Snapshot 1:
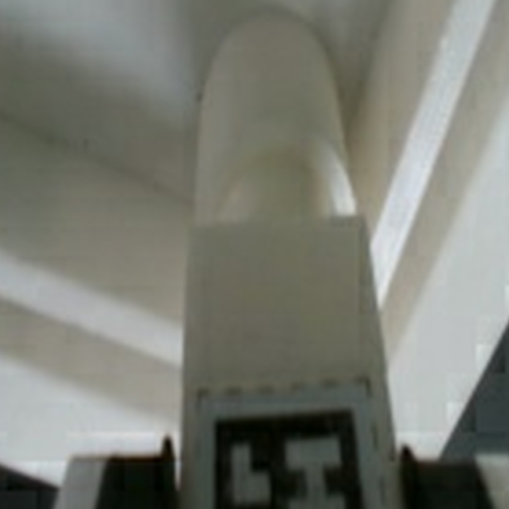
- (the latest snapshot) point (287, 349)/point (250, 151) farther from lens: point (250, 151)
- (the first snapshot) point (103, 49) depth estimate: 5.3 in
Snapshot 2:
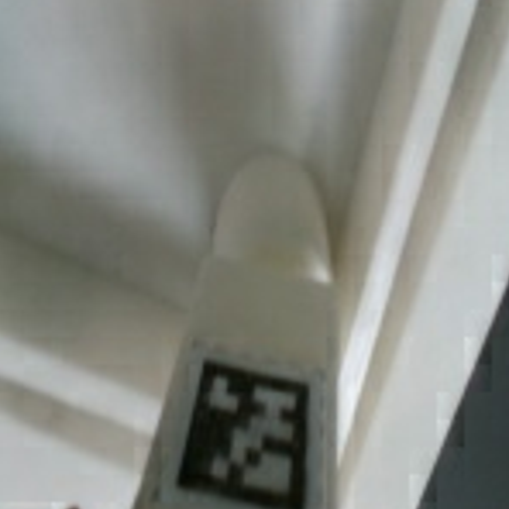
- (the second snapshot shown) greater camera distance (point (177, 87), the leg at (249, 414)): point (177, 87)
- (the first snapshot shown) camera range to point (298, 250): 3.3 in
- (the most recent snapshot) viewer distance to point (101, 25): 5.7 in
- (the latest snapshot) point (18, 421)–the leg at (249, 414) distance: 2.9 in
